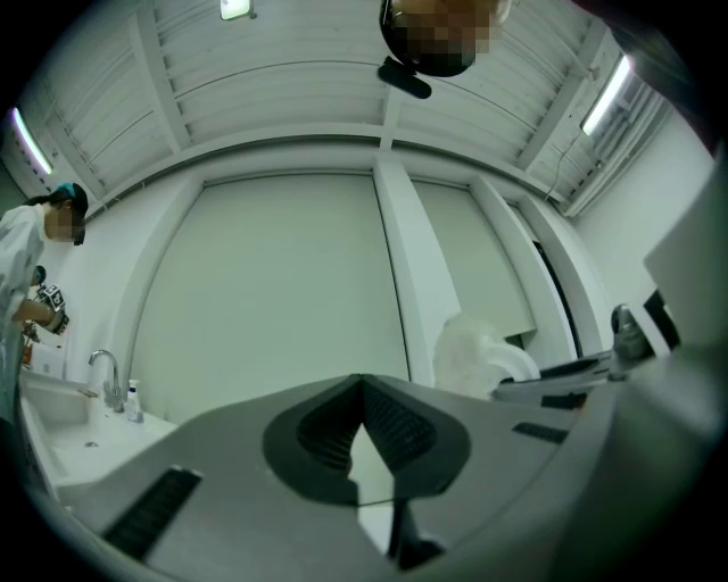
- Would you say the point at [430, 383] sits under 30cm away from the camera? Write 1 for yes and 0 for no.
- 0
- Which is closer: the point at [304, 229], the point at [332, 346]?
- The point at [332, 346], it seems.
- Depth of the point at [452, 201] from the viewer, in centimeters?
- Approximately 128.8cm.
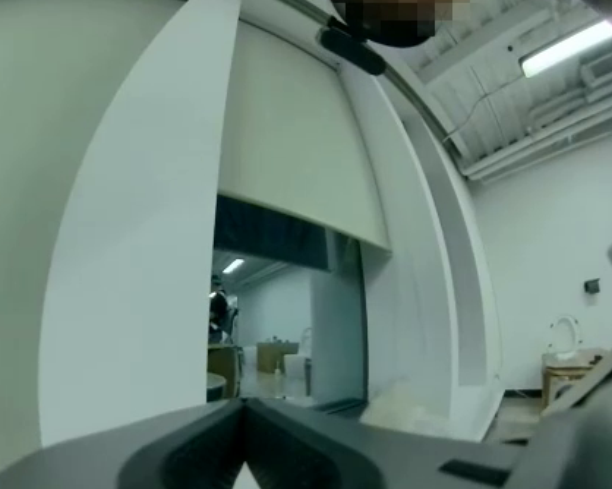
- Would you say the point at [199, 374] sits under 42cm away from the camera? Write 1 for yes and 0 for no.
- 1
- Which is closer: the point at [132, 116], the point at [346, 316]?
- The point at [132, 116], it seems.
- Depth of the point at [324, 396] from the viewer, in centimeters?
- Approximately 100.5cm.
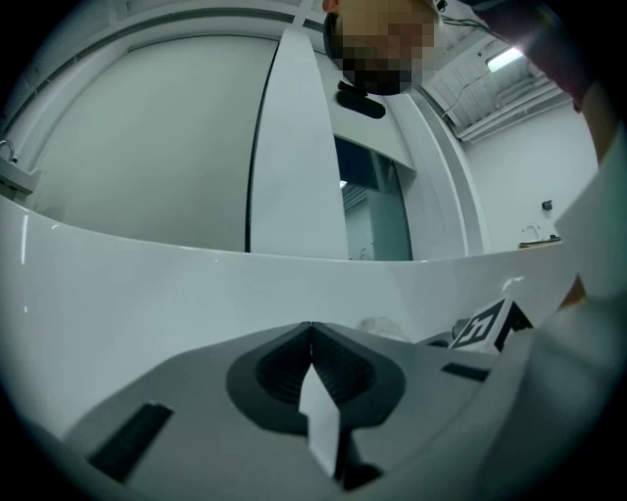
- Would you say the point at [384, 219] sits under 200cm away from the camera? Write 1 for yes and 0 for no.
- 1
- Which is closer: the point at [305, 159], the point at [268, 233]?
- The point at [268, 233], it seems.
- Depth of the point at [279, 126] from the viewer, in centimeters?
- Approximately 29.8cm.
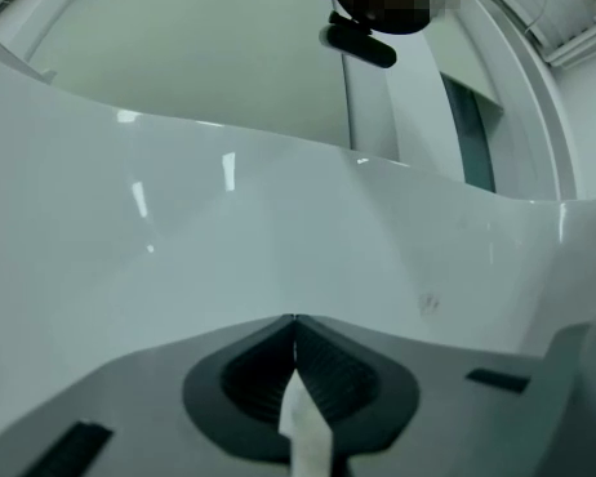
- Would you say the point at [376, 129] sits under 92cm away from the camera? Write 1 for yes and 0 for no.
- 1
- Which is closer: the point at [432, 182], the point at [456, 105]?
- The point at [432, 182], it seems.
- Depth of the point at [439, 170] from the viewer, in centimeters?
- Approximately 35.0cm.
